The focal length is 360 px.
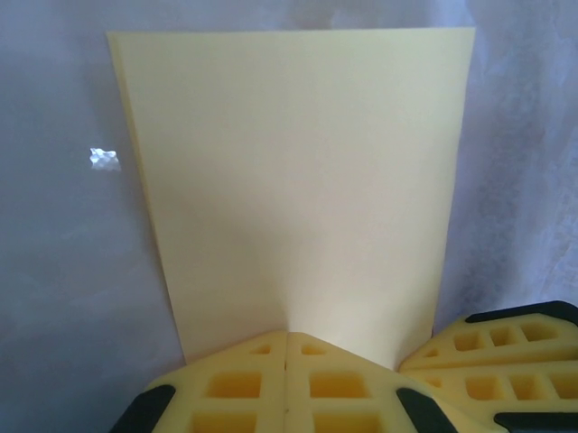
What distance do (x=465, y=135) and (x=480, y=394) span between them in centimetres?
8.7

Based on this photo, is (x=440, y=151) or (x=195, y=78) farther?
(x=440, y=151)

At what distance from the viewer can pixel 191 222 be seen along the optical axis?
0.07 meters

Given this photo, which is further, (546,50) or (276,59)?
(546,50)

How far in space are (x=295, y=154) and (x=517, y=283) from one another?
18.2 centimetres

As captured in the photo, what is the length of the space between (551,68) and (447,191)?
98 millimetres

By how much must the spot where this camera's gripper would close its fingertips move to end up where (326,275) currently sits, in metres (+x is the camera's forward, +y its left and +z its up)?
(0.006, -0.011, 0.019)

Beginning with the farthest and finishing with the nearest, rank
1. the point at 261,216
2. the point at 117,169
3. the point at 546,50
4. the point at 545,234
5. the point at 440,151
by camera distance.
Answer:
the point at 545,234 > the point at 546,50 > the point at 440,151 > the point at 261,216 > the point at 117,169

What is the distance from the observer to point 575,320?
107 mm

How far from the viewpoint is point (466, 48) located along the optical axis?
0.12 metres

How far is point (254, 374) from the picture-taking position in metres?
0.07

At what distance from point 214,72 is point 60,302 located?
1.96 inches

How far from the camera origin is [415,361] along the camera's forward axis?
0.12m

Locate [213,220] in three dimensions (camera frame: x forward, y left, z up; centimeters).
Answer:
(7.5, 1.5, 0.0)

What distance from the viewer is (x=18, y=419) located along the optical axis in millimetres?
60

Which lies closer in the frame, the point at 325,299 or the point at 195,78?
the point at 195,78

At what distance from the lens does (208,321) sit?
0.260ft

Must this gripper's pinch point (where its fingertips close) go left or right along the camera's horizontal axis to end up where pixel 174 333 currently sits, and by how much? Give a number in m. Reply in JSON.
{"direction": "left", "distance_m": 0.024}

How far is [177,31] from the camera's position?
0.205ft

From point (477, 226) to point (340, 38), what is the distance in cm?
10.8

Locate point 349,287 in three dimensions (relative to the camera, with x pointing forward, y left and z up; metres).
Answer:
(0.107, -0.020, -0.020)

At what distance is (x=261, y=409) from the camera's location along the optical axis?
57mm

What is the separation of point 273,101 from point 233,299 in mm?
45

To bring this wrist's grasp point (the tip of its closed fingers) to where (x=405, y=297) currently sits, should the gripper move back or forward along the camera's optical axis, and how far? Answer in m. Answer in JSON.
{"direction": "forward", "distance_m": 0.034}

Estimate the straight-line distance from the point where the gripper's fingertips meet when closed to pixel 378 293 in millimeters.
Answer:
40

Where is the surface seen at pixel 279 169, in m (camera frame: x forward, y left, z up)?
(0.082, 0.001, 0.012)

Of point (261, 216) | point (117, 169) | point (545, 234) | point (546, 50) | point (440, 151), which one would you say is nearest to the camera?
point (117, 169)
